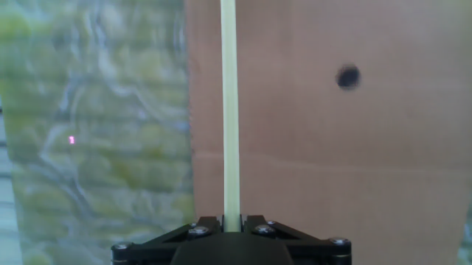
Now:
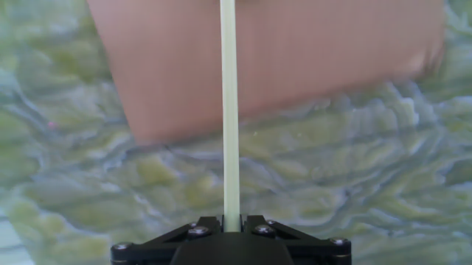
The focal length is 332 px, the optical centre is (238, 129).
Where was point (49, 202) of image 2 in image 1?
[42, 233]
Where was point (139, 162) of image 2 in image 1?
[138, 233]
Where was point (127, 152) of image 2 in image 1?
[130, 221]
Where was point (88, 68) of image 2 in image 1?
[124, 143]
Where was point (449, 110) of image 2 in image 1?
out of view
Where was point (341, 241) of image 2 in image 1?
on the gripper
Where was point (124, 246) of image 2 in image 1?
on the gripper
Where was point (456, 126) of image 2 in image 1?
out of view
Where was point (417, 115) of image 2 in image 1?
out of view
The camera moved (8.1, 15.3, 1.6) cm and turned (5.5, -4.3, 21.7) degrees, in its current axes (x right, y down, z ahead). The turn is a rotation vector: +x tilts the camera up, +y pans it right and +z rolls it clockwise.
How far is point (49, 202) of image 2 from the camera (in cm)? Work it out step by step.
Same point in image 1: (42, 233)
Lens distortion: small
Corrected for the turn = (42, 233) rotated by (-5.5, 4.3, -21.7) degrees = (124, 326)
Parallax in y = 326 - 202 = 124 px
Pixels from centre = 326 - 129 = 197 px
Depth = (focal length · move down - pixels from centre · move ahead) / parallax = (332 · 15.3 - 197 · 1.6) / 124 = (5079.6 - 315.2) / 124 = 4764.4 / 124 = 38.4 cm
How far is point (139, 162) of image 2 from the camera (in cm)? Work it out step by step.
Same point in image 1: (138, 233)
Lens distortion: small
Corrected for the turn = (138, 233) rotated by (-5.5, 4.3, -21.7) degrees = (213, 293)
Parallax in y = 293 - 162 = 131 px
Pixels from centre = 293 - 129 = 164 px
Depth = (focal length · move down - pixels from centre · move ahead) / parallax = (332 · 15.3 - 164 · 1.6) / 131 = (5079.6 - 262.4) / 131 = 4817.2 / 131 = 36.8 cm
